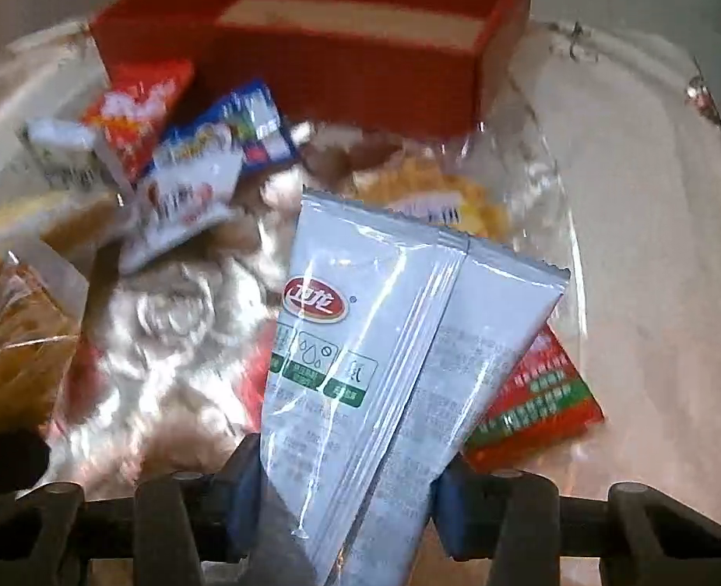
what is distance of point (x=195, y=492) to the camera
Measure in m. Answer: 0.099 m
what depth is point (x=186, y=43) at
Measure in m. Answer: 0.343 m
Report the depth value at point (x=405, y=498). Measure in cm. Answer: 11.8 cm
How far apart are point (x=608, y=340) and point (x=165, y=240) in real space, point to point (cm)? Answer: 22.6 cm
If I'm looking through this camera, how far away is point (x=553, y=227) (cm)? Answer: 29.4 cm
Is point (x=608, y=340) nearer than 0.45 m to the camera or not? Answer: Yes
